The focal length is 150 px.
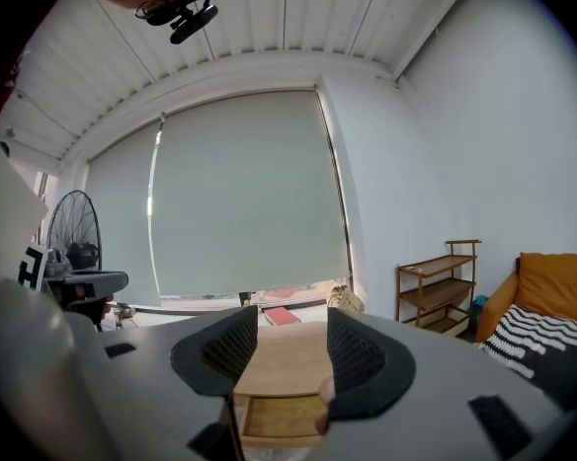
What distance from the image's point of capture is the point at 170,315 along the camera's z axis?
44.90 inches

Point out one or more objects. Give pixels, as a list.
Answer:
- table (283, 363)
- open drawer (277, 418)

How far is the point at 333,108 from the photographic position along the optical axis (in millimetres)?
1101

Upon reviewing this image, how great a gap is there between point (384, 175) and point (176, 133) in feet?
6.755

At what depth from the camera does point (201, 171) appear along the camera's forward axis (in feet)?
3.941

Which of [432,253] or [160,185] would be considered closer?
[432,253]

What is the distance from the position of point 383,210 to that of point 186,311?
6.402ft

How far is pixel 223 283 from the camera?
1.140 meters

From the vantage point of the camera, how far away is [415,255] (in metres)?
1.004

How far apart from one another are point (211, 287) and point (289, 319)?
0.690 metres

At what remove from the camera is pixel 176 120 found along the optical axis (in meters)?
1.237

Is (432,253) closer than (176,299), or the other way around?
(432,253)

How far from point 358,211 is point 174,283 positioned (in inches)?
65.15

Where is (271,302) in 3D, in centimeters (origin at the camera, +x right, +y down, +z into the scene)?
(-15.1, 61.5, 119.4)

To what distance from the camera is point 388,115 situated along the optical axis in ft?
3.636

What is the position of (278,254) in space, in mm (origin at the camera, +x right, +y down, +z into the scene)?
(-83, 189, 1178)

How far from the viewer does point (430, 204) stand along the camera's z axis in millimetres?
1044

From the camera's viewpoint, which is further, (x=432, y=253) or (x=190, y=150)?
(x=190, y=150)
